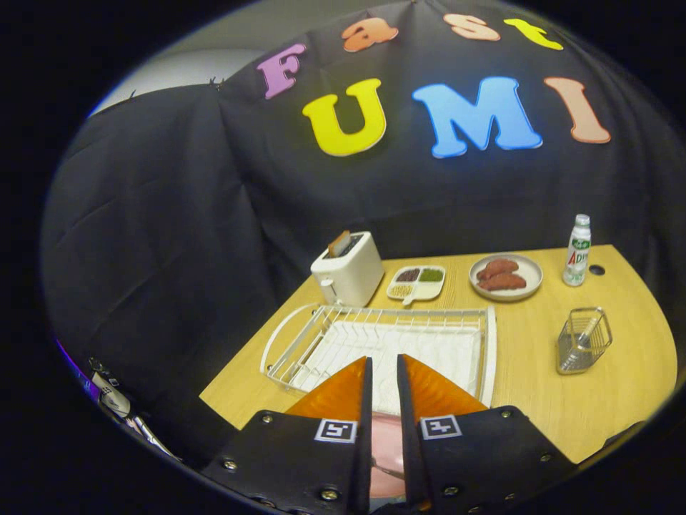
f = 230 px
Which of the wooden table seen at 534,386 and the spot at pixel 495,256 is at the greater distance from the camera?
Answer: Probably the spot at pixel 495,256.
